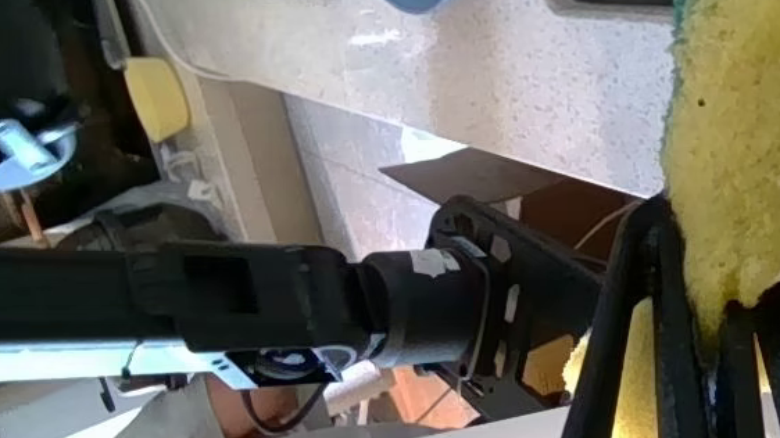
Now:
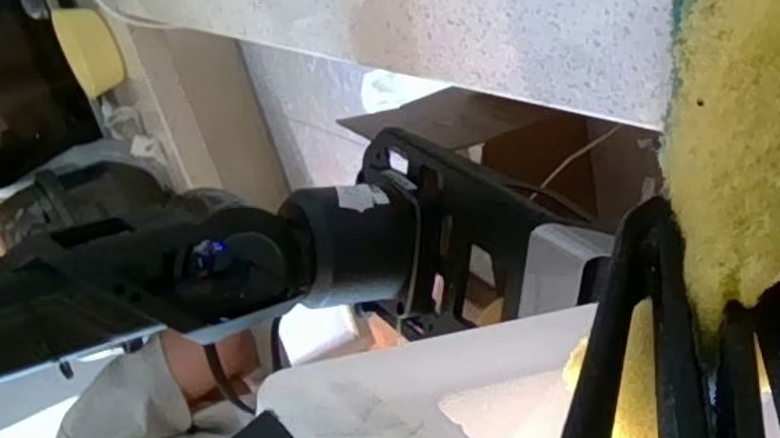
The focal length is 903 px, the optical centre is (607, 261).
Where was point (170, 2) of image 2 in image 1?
[245, 60]
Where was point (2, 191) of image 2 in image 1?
[62, 228]
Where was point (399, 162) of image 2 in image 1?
[467, 228]
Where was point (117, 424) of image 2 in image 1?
out of view
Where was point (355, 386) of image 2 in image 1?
out of view
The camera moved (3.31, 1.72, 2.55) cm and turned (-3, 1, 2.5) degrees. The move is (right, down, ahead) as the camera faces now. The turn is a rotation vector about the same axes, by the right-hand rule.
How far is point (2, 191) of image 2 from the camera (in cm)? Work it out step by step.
Same point in image 1: (62, 228)
Lens distortion: small
Without the rotation = (62, 228) rotated by (3, -1, -2.5) degrees = (37, 204)
Parallax in x = 37 − 2 = 35 px
Pixels from centre = 37 − 607 = -570 px
Depth = (focal length × move right − pixels from centre × move ahead) / parallax = (903 × 3.31 − (-570) × 2.55) / 35 = (2988.93 − (-1453.5)) / 35 = 4442.43 / 35 = 126.9 cm
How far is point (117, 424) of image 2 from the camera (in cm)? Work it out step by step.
Same point in image 1: out of view, so can't triangulate
Depth by eye ≈ 121.0 cm
